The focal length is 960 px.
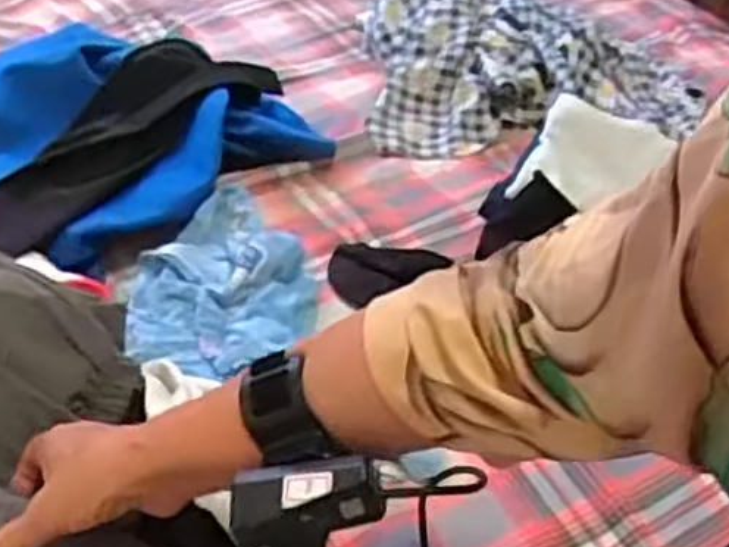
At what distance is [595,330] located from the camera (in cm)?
34.3

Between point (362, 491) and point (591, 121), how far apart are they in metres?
0.540

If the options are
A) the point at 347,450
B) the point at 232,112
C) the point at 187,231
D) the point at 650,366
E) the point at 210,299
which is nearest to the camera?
the point at 650,366

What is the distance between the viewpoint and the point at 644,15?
1194mm

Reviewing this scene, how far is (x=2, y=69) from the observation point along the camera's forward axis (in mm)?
922

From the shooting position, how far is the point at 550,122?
2.846ft

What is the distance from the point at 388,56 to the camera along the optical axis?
1.067 meters

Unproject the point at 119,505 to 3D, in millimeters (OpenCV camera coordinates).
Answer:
(-129, 122, 506)

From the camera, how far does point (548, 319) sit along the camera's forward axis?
376 millimetres

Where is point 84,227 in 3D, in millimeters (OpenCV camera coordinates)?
(-226, -37, 784)

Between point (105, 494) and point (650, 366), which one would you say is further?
point (105, 494)

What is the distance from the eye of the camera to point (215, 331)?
731 millimetres

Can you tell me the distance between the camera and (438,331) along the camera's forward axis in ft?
1.387

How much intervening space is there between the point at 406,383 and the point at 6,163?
1.902 ft

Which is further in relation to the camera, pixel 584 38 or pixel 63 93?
pixel 584 38

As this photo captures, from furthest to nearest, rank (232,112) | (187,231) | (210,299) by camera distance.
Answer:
(232,112) > (187,231) > (210,299)

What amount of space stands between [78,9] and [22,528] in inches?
32.57

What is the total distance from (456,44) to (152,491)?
2.206ft

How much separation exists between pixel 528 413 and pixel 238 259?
0.414 metres

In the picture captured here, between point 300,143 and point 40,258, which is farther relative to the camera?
point 300,143

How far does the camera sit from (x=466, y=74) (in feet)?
3.324

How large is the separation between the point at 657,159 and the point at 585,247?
1.806ft

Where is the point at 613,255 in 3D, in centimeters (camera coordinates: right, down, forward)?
(8.7, -0.6, 33.3)
